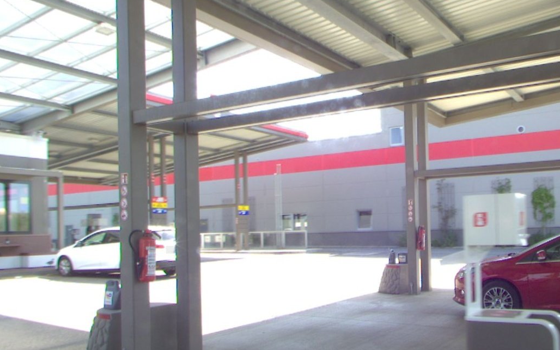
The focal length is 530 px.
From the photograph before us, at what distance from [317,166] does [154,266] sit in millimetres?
31450

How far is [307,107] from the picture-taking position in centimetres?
521

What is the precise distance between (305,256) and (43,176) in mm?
11429

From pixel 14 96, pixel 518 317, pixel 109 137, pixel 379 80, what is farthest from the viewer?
pixel 109 137

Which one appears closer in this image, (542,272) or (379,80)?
(379,80)

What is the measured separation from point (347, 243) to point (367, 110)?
30470 mm

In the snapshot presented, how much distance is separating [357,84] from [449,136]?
2865 cm

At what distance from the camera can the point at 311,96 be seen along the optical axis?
4.44m

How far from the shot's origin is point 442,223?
101ft

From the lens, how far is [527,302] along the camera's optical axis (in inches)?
287

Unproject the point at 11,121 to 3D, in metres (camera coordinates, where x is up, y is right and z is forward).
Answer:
(1.69, -8.98, 20.15)

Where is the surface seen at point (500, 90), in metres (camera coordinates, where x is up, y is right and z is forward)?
(0.66, 1.78, 4.14)

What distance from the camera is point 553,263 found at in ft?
23.4

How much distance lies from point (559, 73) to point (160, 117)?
141 inches

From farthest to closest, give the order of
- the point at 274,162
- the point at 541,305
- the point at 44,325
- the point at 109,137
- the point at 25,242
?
the point at 274,162, the point at 109,137, the point at 25,242, the point at 44,325, the point at 541,305

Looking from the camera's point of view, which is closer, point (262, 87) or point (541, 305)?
point (262, 87)

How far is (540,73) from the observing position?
3.88m

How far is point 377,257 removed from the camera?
78.6ft

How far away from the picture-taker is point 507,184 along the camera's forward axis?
2867 centimetres

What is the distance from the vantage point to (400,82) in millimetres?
3931

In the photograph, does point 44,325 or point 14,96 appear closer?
point 44,325

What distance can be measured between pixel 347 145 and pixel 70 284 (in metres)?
23.3

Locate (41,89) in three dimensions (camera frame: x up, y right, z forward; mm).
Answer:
(2396, -6916, 17435)
